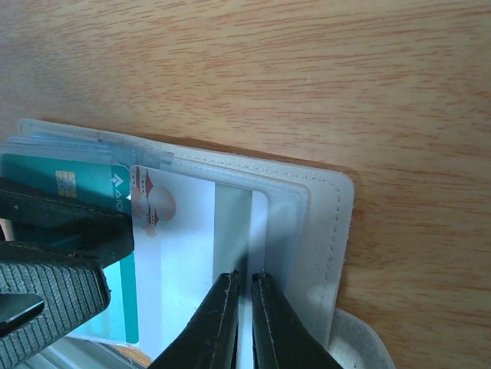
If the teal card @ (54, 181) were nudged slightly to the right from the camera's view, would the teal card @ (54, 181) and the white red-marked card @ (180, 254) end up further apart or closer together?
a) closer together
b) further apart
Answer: a) closer together
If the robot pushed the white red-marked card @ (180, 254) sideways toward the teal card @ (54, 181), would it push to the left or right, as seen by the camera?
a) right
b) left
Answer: b) left
